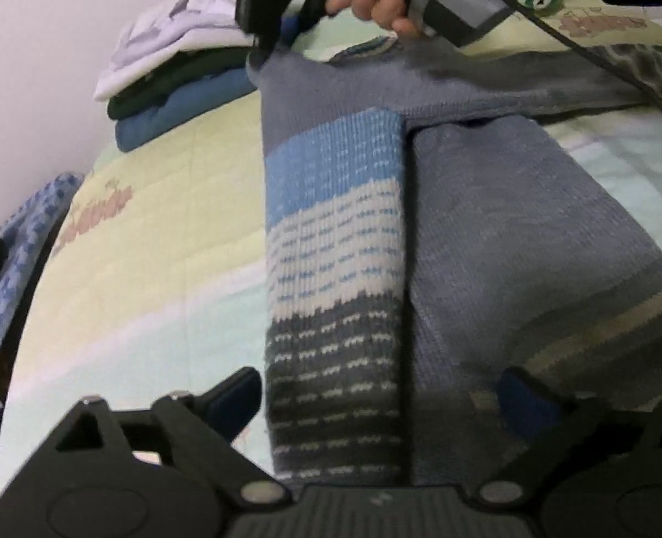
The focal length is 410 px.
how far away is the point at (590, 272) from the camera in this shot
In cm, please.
It's roughly 14.6 cm from the lens.

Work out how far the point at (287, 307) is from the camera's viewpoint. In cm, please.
Somewhere near 18.1 cm.

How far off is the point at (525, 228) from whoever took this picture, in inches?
6.8 in from the camera.

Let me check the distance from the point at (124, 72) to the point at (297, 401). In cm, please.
About 44.4 cm apart.

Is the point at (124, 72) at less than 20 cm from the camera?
No

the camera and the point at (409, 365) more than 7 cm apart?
Yes

